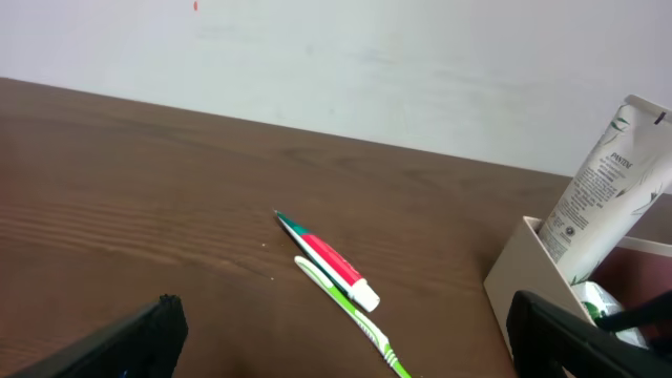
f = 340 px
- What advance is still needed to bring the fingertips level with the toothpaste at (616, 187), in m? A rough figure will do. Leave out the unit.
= 0.15
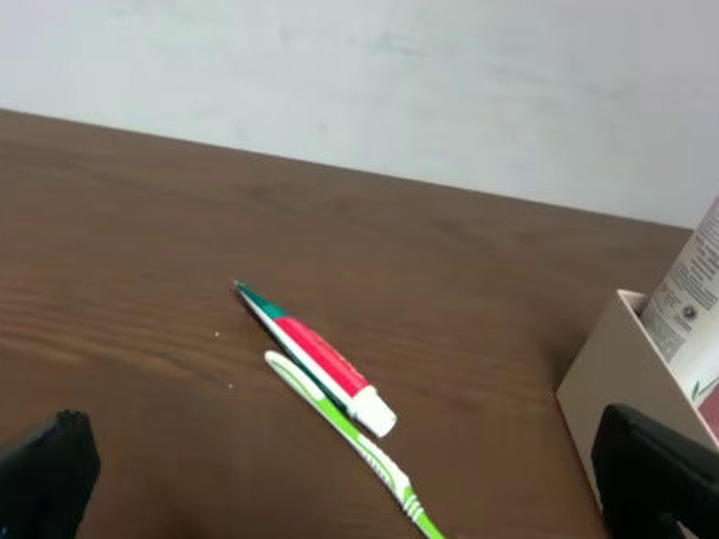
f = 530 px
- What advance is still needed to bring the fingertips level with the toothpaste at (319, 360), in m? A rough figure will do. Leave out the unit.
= 0.19
